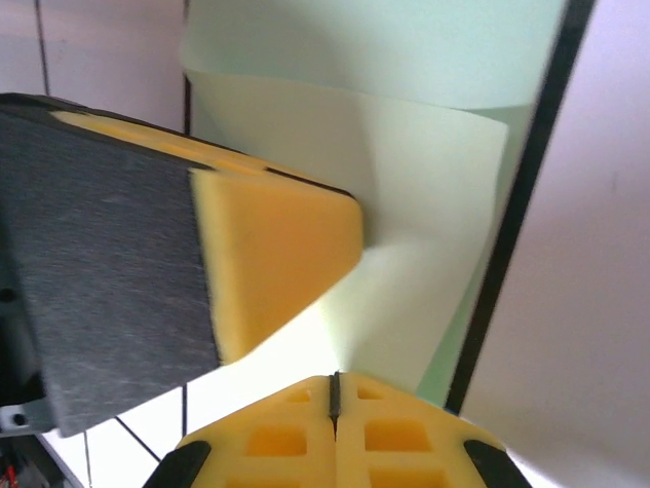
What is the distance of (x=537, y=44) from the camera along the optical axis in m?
0.069

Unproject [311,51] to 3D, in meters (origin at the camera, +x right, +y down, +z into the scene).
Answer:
(-0.003, -0.045, 0.096)

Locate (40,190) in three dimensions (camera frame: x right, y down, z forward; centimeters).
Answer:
(-4.3, -0.8, 6.1)

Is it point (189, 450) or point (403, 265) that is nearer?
point (189, 450)

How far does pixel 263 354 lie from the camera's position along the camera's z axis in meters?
0.132

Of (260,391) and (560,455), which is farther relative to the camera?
(260,391)

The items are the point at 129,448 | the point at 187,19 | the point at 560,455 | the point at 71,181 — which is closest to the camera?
the point at 71,181

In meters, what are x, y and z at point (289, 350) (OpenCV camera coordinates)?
(-0.011, 0.033, 0.124)

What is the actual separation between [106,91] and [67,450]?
0.262m

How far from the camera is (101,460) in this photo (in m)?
0.247

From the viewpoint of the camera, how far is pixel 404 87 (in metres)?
0.085

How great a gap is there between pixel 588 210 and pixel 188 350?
0.075 meters

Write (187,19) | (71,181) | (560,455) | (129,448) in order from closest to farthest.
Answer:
(71,181)
(560,455)
(187,19)
(129,448)

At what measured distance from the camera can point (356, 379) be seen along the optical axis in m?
0.085

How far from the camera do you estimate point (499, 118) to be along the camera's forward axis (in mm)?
76

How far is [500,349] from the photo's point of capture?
0.085 meters

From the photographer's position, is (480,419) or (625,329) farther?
(480,419)

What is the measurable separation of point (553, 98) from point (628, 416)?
6.0cm

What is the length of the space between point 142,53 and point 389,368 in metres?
0.126

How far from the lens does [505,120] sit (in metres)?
0.075

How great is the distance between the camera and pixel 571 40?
67mm

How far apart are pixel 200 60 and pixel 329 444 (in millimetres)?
108

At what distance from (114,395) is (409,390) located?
0.218 ft
